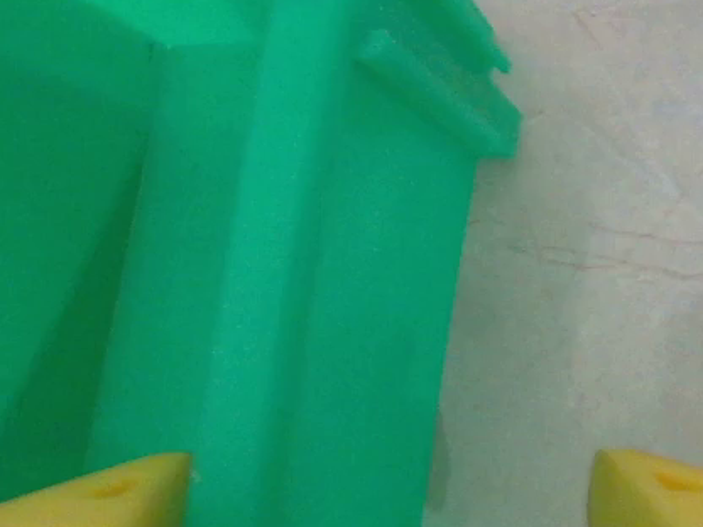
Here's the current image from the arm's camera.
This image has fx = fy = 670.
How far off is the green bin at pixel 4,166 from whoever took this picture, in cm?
~15.8 cm.
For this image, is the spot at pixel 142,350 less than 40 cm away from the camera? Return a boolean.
True
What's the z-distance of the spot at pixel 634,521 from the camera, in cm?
~7.8 cm.
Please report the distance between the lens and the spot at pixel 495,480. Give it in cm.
~13.8 cm.
